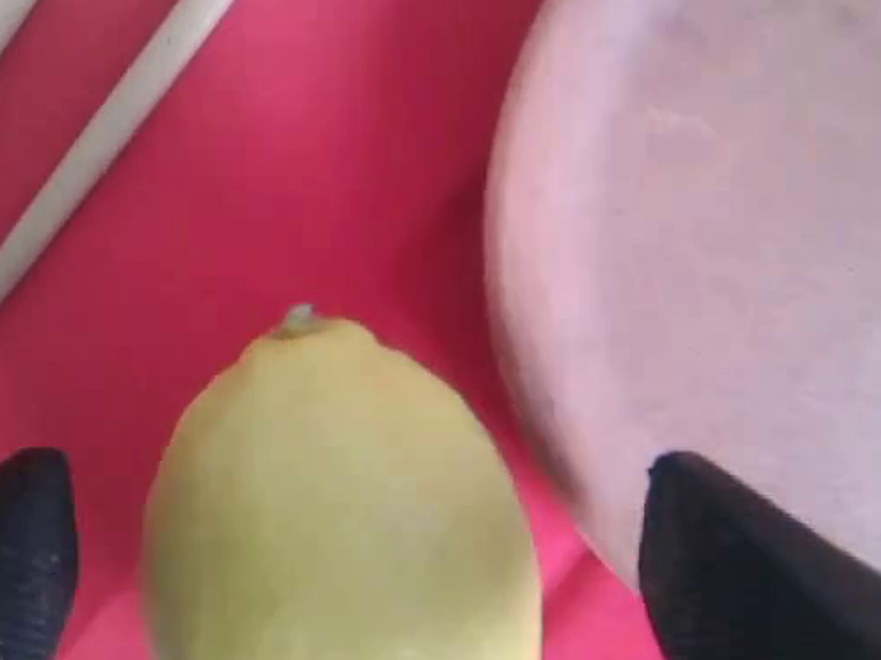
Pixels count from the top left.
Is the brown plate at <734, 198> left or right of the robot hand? Right
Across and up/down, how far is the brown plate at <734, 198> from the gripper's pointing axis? Right by 0.058m, up by 0.036m
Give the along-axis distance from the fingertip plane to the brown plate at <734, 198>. 0.032m
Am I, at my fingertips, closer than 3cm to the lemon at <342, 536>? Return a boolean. True
